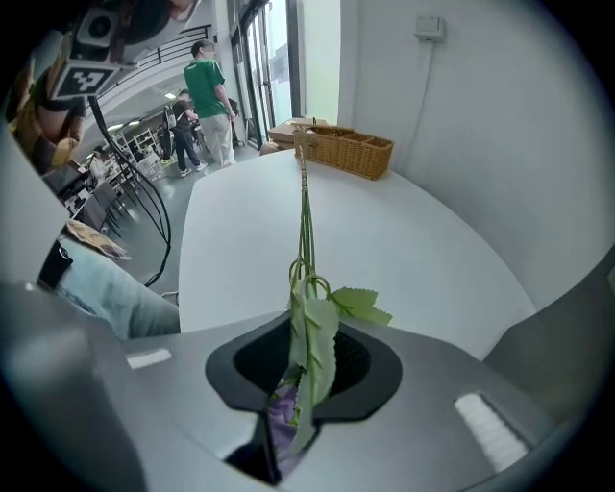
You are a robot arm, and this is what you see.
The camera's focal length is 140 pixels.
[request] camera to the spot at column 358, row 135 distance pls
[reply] 38.7cm.
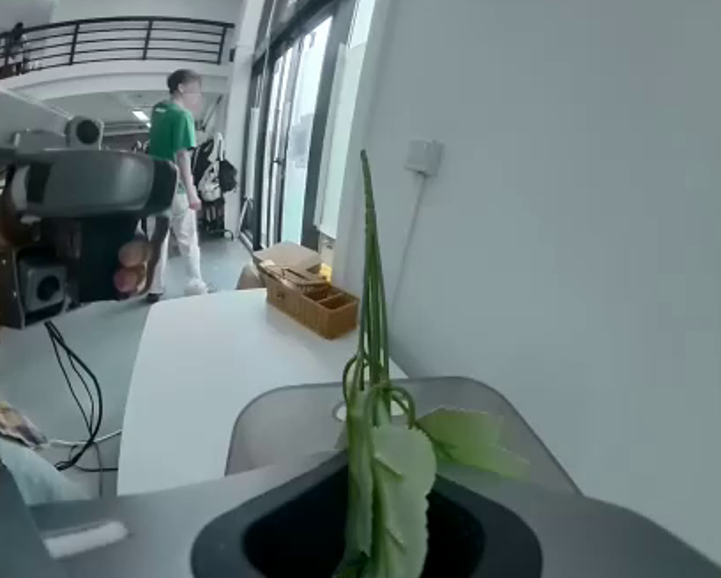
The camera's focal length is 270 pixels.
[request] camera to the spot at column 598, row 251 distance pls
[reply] 37.0cm.
